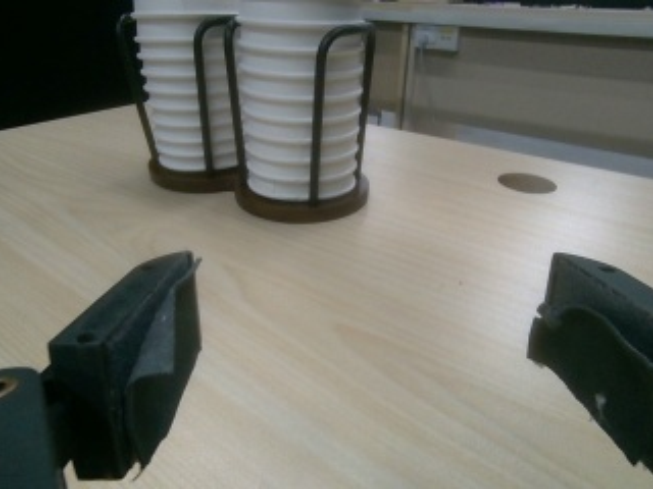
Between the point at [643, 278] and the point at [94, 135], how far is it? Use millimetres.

Roughly 542 mm.

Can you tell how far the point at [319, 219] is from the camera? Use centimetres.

Roughly 31.7 cm.

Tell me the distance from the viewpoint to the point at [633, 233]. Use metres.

Roughly 0.290 m.

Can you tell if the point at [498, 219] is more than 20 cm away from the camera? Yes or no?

Yes.

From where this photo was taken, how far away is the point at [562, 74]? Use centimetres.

Roughly 147.2 cm.

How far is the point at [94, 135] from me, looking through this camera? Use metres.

Roughly 0.515 m.

